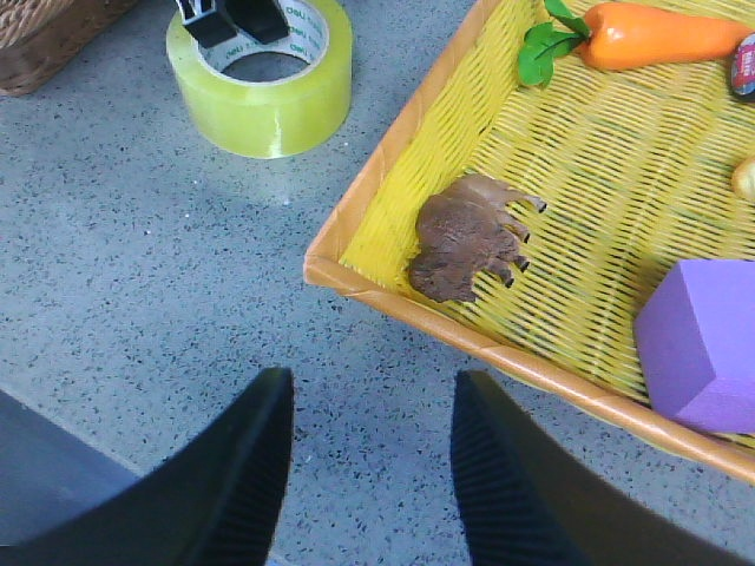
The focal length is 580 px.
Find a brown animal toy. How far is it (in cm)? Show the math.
Position in the image: (467, 232)
Opposite edges: (416, 224), (527, 258)
Span in pixels = sqrt((527 - 416)^2 + (258 - 224)^2) = 116 px
Real span ≈ 5.8 cm
Distance = focal length * real span / span in pixels = 580 * 5.8 / 116 = 29.0 cm
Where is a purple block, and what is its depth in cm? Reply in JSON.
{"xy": [696, 324], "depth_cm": 24.8}
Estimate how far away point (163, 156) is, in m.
0.360
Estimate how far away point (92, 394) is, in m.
0.288
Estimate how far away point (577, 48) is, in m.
0.406
